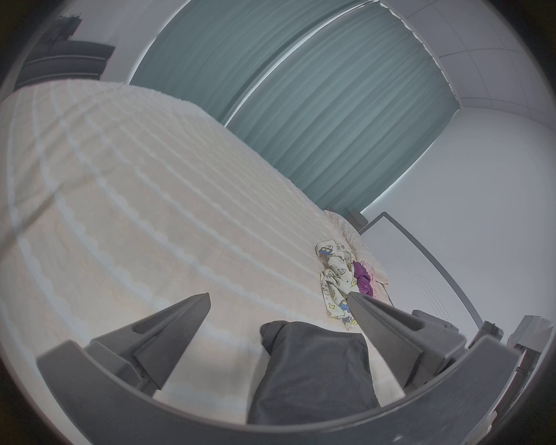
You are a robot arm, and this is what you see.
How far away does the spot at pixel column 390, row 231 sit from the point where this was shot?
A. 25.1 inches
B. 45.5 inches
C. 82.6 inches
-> B.
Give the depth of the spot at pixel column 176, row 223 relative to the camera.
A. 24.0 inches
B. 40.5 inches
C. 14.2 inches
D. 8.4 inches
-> D.
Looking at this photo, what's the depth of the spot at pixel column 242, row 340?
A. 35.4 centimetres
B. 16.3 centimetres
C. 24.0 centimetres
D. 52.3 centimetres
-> B.
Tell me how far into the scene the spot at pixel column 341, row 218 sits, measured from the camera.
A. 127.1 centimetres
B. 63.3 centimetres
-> A.
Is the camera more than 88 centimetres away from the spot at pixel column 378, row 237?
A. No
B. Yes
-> B.
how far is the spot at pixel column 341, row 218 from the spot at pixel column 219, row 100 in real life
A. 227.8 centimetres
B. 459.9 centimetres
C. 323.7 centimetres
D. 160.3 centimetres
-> D.
